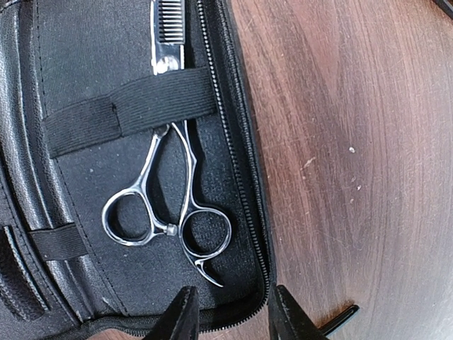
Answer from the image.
lateral correction for the black case located at (73,285): left
the scissors located at (167,12) above/below tool axis (wrist cam): 0.112 meters up
the scissors located at (167,12) sideways distance from gripper: 0.027 meters to the left
the scissors located at (167,12) forward distance from tips along the tool axis: 0.037 meters
